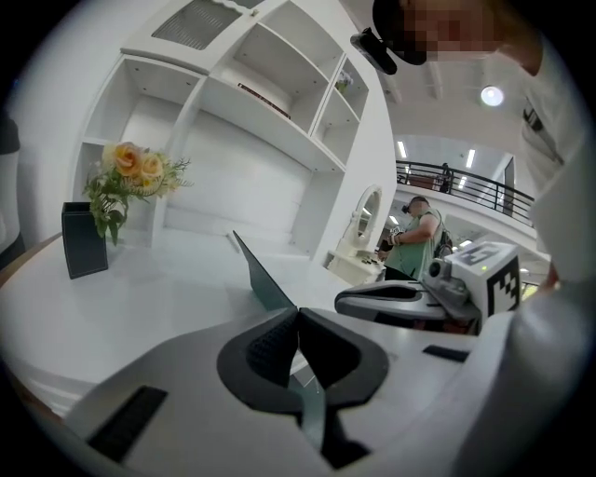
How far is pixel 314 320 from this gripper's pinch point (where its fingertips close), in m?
0.025

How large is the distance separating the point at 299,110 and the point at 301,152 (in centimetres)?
21.2

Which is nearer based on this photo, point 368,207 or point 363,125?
point 363,125

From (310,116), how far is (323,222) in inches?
19.79

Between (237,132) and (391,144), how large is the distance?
1.981m

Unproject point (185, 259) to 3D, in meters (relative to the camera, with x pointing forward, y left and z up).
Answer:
(0.325, 0.307, -0.057)

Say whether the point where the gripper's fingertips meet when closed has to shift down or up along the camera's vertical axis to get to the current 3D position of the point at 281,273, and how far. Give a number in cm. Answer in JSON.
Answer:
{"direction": "down", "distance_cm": 6.6}

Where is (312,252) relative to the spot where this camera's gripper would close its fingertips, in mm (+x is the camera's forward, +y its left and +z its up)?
(662, -74, -25)

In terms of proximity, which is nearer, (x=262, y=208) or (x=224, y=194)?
(x=224, y=194)

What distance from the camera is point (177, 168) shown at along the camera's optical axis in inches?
8.34

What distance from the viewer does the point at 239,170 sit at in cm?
58.9

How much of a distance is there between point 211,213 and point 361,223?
58.56 inches

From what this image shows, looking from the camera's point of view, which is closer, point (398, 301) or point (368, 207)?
point (398, 301)

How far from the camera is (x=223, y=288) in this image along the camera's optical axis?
11.32 inches

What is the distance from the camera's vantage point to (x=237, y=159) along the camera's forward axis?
1.848 ft

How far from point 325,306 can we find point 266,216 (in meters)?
0.567

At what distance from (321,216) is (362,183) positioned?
2.792 feet

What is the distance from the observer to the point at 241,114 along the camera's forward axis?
400mm

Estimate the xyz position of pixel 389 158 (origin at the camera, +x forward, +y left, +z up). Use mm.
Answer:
(1541, -1235, 1077)

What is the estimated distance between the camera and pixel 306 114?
48.9 centimetres

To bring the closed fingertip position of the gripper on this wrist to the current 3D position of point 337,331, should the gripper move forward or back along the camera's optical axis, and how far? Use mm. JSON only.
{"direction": "back", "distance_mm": 42}

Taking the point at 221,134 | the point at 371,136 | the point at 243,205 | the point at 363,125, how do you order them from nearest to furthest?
the point at 221,134, the point at 243,205, the point at 363,125, the point at 371,136

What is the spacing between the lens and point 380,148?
1.294m

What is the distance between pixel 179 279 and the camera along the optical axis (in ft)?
0.808

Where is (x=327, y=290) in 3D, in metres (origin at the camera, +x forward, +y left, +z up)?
(0.473, -0.104, -0.181)

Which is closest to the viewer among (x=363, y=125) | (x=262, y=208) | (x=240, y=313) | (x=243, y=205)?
(x=240, y=313)

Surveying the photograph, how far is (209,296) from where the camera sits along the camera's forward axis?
0.797 ft
